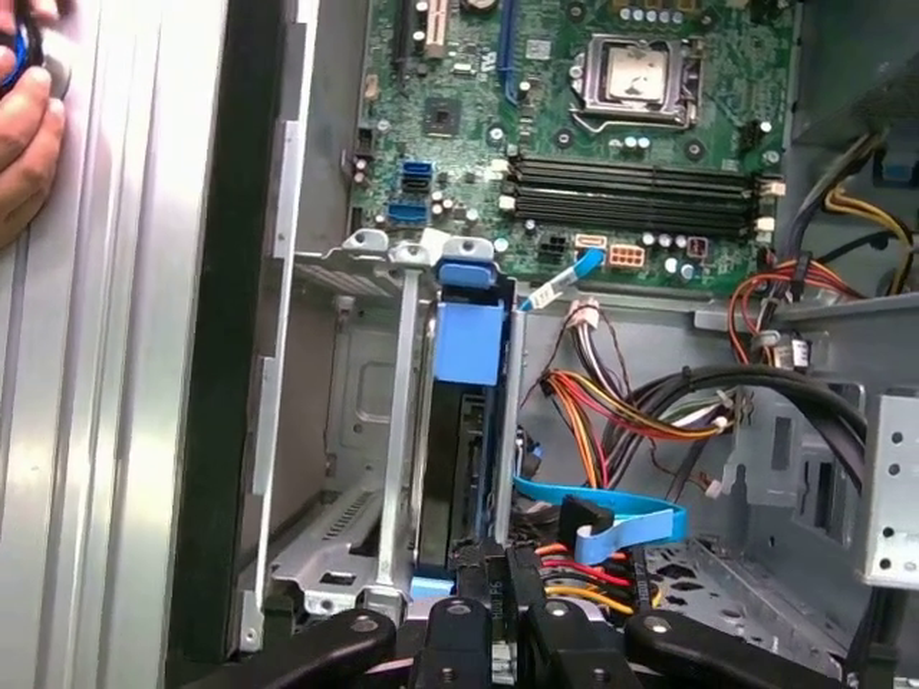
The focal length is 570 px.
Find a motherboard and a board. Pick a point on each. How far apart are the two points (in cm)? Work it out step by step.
Motherboard: pixel (553, 129), depth ≈ 33.4 cm
Board: pixel (448, 115), depth ≈ 33.6 cm
Difference across the image ≈ 6.3 cm
Depth difference = 33.6 - 33.4 = 0.2 cm
Distance = √(difference across the image² + depth difference²) = √(6.3² + 0.2²) = 6.3 cm
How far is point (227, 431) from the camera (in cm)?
17.8
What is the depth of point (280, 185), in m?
0.184
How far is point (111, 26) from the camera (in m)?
0.360
